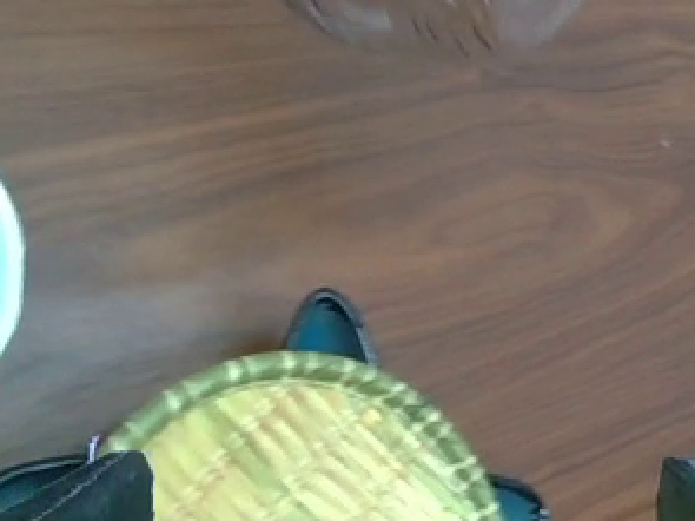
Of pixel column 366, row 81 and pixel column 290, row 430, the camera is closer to pixel column 290, row 430.
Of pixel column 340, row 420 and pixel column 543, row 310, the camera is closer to pixel column 340, row 420.
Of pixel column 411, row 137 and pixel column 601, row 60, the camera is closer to pixel column 411, row 137.
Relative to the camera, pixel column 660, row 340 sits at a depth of 487 millimeters.
